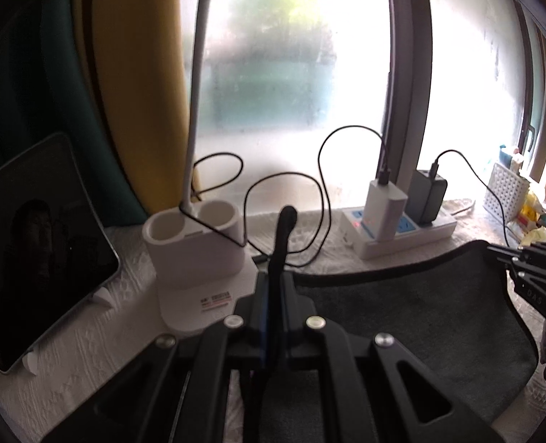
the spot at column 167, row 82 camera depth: 6.5 inches.
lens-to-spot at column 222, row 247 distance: 7.3 inches.
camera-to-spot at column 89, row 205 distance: 6.9 inches.
